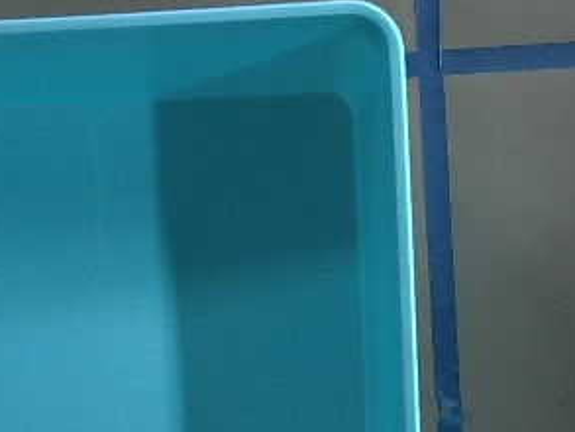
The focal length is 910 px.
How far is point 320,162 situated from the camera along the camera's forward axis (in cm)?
36.0

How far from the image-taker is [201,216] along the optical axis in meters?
0.362

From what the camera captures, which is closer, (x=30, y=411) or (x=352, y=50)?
(x=352, y=50)

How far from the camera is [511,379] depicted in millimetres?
357

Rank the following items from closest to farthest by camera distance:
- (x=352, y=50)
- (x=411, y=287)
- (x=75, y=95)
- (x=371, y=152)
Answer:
(x=411, y=287) < (x=352, y=50) < (x=371, y=152) < (x=75, y=95)

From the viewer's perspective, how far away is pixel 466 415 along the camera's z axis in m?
0.358

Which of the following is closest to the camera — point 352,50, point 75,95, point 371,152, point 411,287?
point 411,287

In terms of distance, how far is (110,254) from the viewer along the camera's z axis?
36.3 cm

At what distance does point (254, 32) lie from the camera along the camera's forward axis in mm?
276

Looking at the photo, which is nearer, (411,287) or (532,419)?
(411,287)

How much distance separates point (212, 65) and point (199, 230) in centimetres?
7.4

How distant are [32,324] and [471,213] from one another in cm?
18.0

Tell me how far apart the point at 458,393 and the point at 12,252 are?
18.5 cm

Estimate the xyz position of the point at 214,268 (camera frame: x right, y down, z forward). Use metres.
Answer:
(-0.029, 0.021, 0.361)

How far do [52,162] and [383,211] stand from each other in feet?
0.466

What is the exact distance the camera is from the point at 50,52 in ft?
0.947

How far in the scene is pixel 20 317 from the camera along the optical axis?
14.33 inches

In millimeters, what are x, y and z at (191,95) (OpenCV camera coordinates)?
(-37, -47, 357)

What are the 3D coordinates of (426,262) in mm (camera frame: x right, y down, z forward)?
(55, 18, 360)

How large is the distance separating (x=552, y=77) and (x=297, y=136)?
0.335ft

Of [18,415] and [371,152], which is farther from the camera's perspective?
[18,415]

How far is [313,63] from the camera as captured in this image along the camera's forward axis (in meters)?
0.319

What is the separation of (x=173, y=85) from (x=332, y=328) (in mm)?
112
